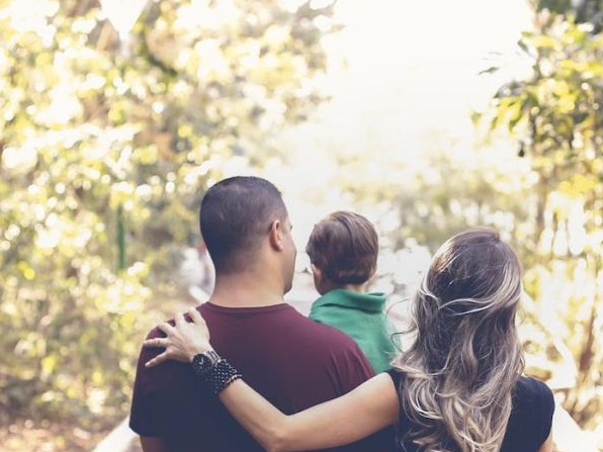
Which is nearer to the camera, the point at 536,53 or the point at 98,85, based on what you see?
the point at 536,53

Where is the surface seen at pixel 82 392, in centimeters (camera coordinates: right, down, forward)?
(-267, 204, 1592)

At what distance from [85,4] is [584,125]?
7616 mm

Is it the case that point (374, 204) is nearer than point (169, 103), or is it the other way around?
point (169, 103)

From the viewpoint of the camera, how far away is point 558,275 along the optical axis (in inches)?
536

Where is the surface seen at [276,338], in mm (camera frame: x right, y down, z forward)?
(-62, 282, 3262)

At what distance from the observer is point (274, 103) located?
74.0 ft

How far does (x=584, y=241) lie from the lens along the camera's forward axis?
13.1 metres

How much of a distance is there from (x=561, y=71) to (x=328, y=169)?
2068 cm

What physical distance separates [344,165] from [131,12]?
15736mm

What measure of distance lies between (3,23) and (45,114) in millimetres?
985

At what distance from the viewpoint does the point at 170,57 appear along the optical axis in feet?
59.3

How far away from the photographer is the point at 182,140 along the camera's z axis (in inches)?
756

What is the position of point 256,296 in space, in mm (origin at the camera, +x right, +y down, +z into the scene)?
(-114, 181, 3313)

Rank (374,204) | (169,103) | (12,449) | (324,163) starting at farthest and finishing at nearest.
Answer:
(324,163)
(374,204)
(169,103)
(12,449)

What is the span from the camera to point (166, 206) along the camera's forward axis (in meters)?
19.6

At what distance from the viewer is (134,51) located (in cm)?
1437

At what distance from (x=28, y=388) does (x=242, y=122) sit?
349 inches

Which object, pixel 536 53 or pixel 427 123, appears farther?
pixel 427 123

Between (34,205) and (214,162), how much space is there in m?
3.30

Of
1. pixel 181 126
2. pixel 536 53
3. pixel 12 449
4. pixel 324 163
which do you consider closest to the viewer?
pixel 536 53

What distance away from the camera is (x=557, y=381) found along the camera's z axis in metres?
12.1

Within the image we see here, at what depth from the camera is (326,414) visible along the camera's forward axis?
3.15m
